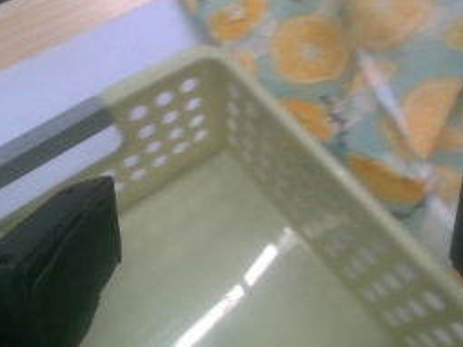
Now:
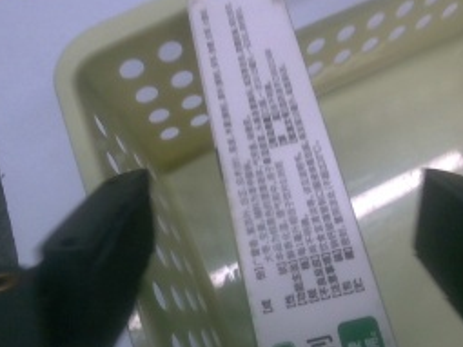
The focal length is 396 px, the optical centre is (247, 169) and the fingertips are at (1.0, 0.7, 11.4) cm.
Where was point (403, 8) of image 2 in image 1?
[130, 160]
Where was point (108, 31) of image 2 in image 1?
out of view
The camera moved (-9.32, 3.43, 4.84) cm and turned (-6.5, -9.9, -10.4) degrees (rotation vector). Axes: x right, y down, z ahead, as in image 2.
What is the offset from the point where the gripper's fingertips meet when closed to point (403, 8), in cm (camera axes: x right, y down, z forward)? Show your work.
In image 1: (130, 160)
Lens distortion: small
Corrected for the turn = (130, 160) rotated by (6.5, 9.9, 10.4) degrees = (208, 101)
Parallax in x = 208 - 403 = -195 px
Pixels from centre = 208 - 247 = -39 px
Depth = (focal length × move right - pixels from centre × move ahead) / parallax = (396 × (-9.32) - (-39) × 4.84) / (-195) = (-3690.72 - (-188.76)) / (-195) = -3501.96 / (-195) = 18.0 cm
Right of the camera = (x - centre x) × depth / focal length = (403 - 247) × 18.0 / 396 = 7.1 cm
Down from the camera = (y - centre y) × depth / focal length = (8 - 169) × 18.0 / 396 = -7.3 cm
Offset = (right, down, depth) - fingertips = (7.1, -7.3, 18.0) - (1.0, 0.7, 11.4) = (6.1, -8.0, 6.6) cm
If I closed now, would that point be between the fingertips? no
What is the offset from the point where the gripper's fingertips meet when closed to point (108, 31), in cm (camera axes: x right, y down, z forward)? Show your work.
In image 1: out of view, so can't triangulate
Depth by eye ≈ 13.1 cm
Right of the camera = (x - centre x) × depth / focal length = (108 - 247) × 13.1 / 396 = -4.6 cm
Down from the camera = (y - centre y) × depth / focal length = (31 - 169) × 13.1 / 396 = -4.6 cm
Offset = (right, down, depth) - fingertips = (-4.6, -4.6, 13.1) - (1.0, 0.7, 11.4) = (-5.6, -5.3, 1.7) cm
If I closed now, would that point be between the fingertips? no
